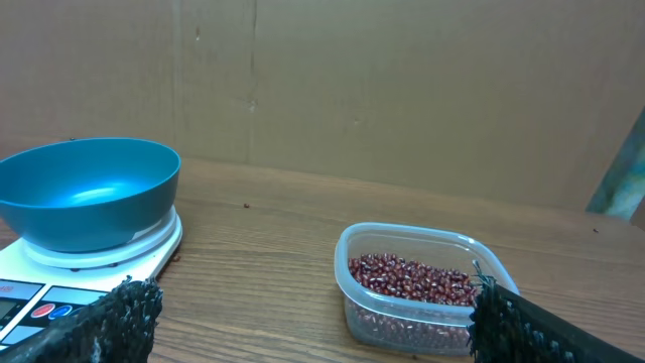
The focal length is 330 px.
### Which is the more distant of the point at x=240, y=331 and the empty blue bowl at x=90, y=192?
The empty blue bowl at x=90, y=192 is the farther one.

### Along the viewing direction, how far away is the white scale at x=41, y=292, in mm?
It's about 284 millimetres away.

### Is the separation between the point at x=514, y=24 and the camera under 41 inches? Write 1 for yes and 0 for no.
1

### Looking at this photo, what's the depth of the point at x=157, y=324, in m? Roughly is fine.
0.29 metres or so.

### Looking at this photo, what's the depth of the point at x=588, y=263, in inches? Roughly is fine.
Estimated at 18 inches.

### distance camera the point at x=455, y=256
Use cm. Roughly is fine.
Maybe 35 centimetres.

